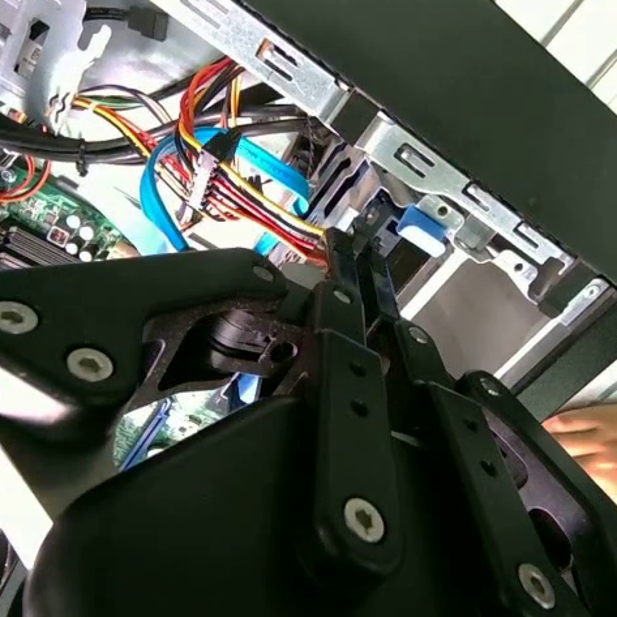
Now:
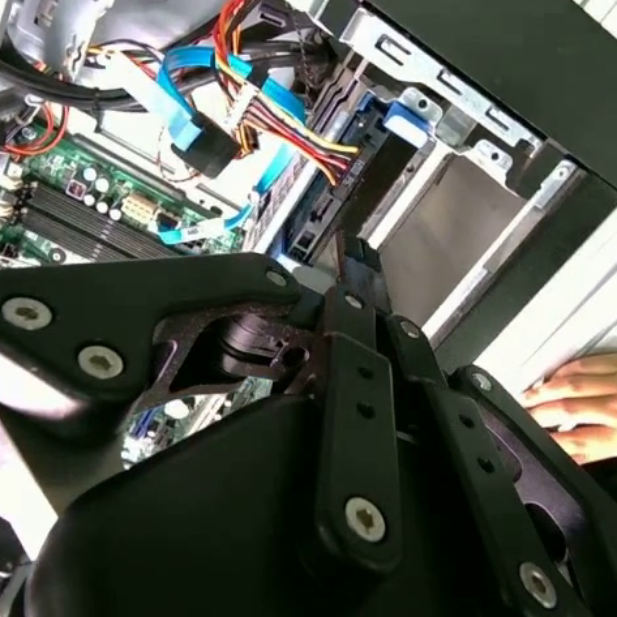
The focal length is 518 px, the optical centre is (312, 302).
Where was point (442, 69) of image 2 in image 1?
[469, 183]
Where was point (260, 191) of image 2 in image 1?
hidden
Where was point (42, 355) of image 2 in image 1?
on the gripper
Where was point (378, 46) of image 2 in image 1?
[398, 155]
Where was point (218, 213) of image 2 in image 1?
hidden
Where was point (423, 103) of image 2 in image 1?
[443, 210]
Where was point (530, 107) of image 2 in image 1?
[565, 231]
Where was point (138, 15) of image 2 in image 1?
[132, 56]
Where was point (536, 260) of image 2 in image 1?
[557, 380]
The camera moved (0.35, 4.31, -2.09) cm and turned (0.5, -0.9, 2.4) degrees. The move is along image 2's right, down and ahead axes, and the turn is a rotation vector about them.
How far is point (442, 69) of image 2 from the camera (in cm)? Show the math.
Same point in image 1: (469, 183)
Lens distortion: small
With the camera's turn undone = (469, 183) rotated by (-0.5, 0.9, -2.4) degrees = (473, 181)
Parallax in y = 181 - 69 = 112 px
Pixels from centre = 181 - 302 = -121 px
Depth = (focal length * move down - pixels from centre * move ahead) / parallax = (518 * 4.31 - (-121) * (-2.09)) / 112 = (2232.58 - 252.89) / 112 = 1979.69 / 112 = 17.7 cm
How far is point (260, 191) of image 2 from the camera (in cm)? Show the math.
Same point in image 1: hidden, so can't triangulate
Depth ~ 28.8 cm
